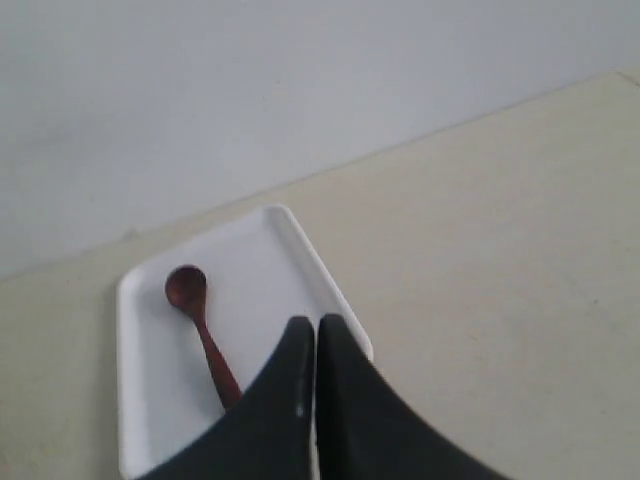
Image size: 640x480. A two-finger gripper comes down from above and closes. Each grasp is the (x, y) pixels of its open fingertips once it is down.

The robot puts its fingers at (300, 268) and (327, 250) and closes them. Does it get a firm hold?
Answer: Yes

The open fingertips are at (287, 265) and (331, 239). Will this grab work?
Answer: Yes

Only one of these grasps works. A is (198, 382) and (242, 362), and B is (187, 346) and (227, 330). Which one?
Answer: B

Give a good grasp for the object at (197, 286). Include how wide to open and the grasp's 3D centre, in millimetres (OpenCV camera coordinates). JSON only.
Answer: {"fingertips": [[191, 345], [223, 328]], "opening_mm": 32, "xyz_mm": [-99, 106, 443]}

